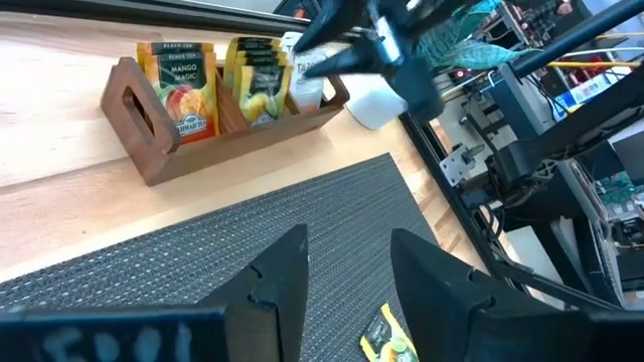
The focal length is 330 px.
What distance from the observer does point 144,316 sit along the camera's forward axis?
0.035m

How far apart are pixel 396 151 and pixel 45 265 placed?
1.564 ft

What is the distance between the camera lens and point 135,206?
0.800 ft

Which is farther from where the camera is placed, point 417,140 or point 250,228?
point 417,140

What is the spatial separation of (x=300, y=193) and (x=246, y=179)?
6.7 cm

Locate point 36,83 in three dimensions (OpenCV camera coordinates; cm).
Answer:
(-20.9, -7.3, 23.4)

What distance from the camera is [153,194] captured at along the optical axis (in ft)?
0.843

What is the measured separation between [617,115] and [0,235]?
2.054 ft

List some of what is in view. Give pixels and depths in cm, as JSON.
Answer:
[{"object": "orange sachet", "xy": [181, 85], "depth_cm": 25.6}, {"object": "wooden tray", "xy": [152, 151], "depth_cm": 23.3}]

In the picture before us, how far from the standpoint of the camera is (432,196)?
571mm

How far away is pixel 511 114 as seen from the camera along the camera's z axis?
2.741 feet

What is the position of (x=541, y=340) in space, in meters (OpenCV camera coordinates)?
(0.030, 0.021, 0.044)

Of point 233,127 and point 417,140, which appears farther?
point 417,140

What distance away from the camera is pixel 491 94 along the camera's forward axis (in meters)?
0.871

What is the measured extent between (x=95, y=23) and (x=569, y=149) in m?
0.606

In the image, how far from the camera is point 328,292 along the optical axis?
33.1 cm

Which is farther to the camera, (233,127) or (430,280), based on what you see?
(233,127)

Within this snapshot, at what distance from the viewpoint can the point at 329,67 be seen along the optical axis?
283mm
